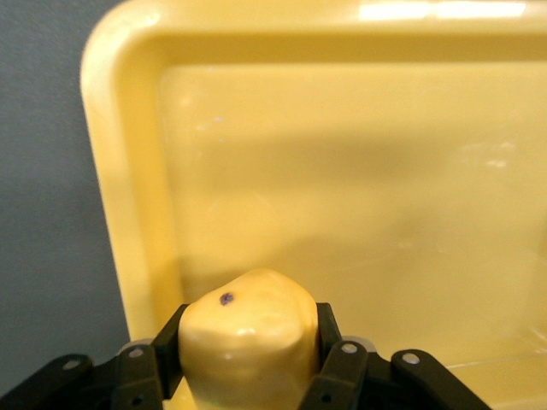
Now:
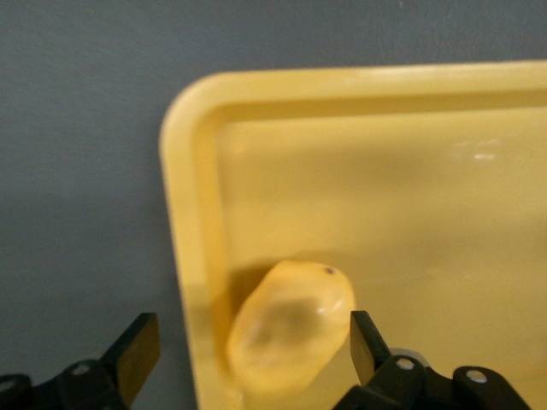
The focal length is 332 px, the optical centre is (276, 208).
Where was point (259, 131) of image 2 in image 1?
[209, 79]
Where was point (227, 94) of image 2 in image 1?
[163, 24]
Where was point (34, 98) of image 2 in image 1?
out of view
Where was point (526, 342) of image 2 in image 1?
[500, 321]
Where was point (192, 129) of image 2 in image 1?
[121, 67]
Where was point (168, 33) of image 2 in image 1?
out of view
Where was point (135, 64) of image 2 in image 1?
out of view
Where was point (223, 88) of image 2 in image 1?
[157, 16]
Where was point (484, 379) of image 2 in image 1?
on the gripper
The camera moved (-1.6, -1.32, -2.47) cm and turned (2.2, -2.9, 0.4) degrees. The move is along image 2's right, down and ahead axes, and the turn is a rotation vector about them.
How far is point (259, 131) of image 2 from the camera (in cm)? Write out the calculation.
In image 1: (209, 79)
Lens distortion: small
Without the rotation = (209, 79) rotated by (-2.2, 2.9, -0.4) degrees = (226, 95)
Disparity in y = 95 − 131 = -36 px
Pixels from centre = 95 − 208 = -113 px
Depth = (focal length × move down − pixels from centre × move ahead) / disparity = (332 × (-1.32) − (-113) × (-2.47)) / (-36) = (-438.24 − 279.11) / (-36) = -717.35 / (-36) = 19.9 cm
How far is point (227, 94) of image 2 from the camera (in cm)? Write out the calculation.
In image 1: (163, 24)
Lens distortion: small
Without the rotation = (163, 24) rotated by (-2.2, 2.9, -0.4) degrees = (182, 44)
Disparity in y = 44 − 94 = -50 px
Pixels from centre = 44 − 208 = -164 px
Depth = (focal length × move down − pixels from centre × move ahead) / disparity = (332 × (-1.32) − (-164) × (-2.47)) / (-50) = (-438.24 − 405.08) / (-50) = -843.32 / (-50) = 16.9 cm
